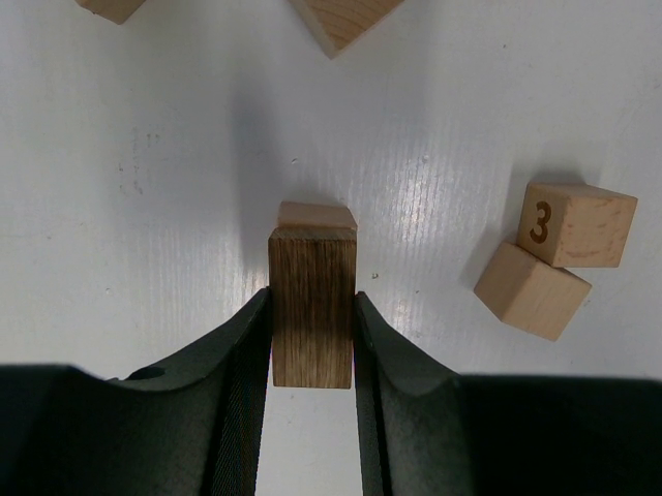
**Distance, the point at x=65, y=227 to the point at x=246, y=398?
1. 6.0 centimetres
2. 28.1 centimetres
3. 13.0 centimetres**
3

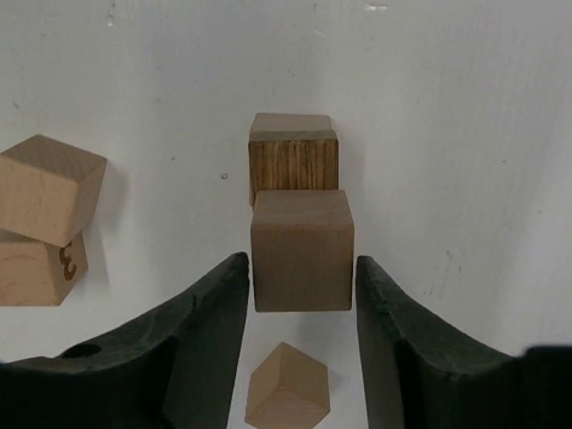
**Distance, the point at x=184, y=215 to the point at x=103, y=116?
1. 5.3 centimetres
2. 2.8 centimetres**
1

